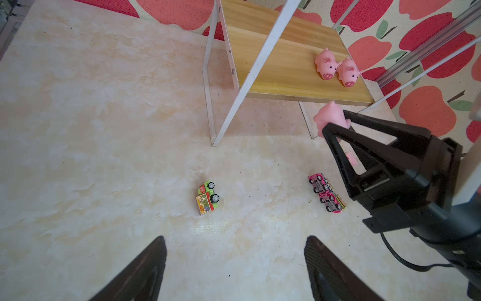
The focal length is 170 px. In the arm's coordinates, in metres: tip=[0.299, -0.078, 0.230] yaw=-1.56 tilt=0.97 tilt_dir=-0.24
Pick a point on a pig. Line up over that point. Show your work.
Pig: at (326, 63)
Spot straight below the gripper: (193, 238)
Gap right in the picture ~ 0.175 m
Gap up in the picture ~ 0.248 m
Picture right, in the arm's axes = (cos(yaw), sin(yaw)) = (cos(-1.56), sin(-1.56)) = (0.011, -1.000)
Picture up, in the arm's axes = (-sin(yaw), cos(yaw)) = (1.000, 0.011)
Move = gap right * picture right + gap up * picture up = 0.175 * (0.011, -1.000) + 0.248 * (1.000, 0.011) = (0.250, -0.172) m
Target = tip + move = (0.299, -0.078) + (0.250, -0.172) = (0.549, -0.250) m
Length of the move = sqrt(0.250**2 + (-0.172)**2) = 0.303 m
Lined up already (within 0.02 m)? 0.303 >= 0.02, so no
